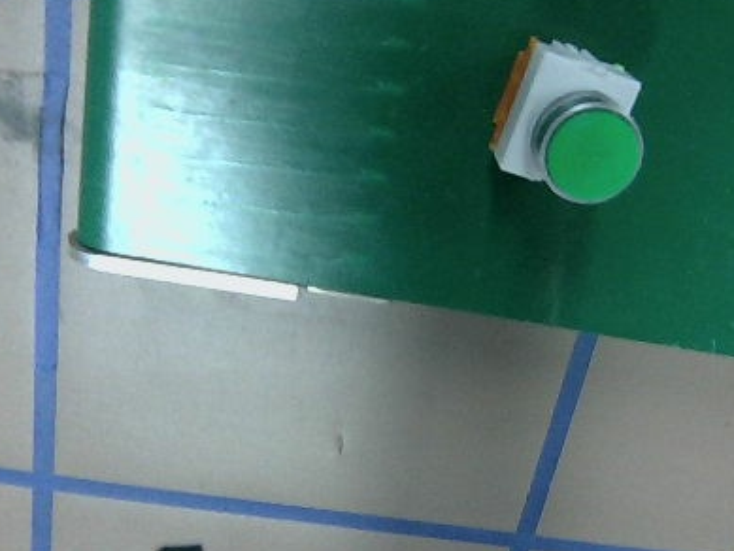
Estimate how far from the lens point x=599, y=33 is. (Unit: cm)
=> 26.4 centimetres
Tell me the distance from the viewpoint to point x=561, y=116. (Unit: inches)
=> 9.7 inches
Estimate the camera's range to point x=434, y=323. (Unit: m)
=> 0.391 metres
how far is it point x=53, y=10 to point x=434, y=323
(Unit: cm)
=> 20.2 centimetres
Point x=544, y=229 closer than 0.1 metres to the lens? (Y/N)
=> N
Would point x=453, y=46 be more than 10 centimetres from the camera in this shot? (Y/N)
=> Y
